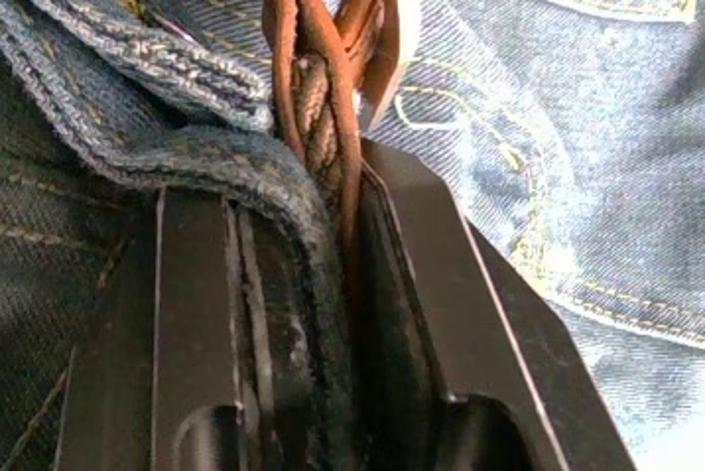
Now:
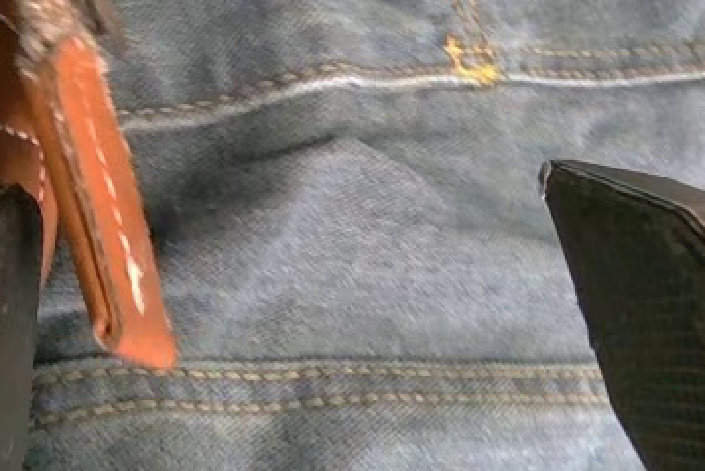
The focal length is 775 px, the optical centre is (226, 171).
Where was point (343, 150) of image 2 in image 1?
hidden
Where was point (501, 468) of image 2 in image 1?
out of view
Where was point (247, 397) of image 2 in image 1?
out of view
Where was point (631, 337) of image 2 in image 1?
on the gripper
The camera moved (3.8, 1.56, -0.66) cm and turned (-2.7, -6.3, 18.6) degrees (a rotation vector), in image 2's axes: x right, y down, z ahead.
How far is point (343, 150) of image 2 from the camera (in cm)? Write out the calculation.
Match in image 1: hidden, so can't triangulate
Depth ≈ 14.0 cm
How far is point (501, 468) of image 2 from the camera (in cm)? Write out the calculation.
Match in image 1: out of view, so can't triangulate
Depth ≈ 14.8 cm
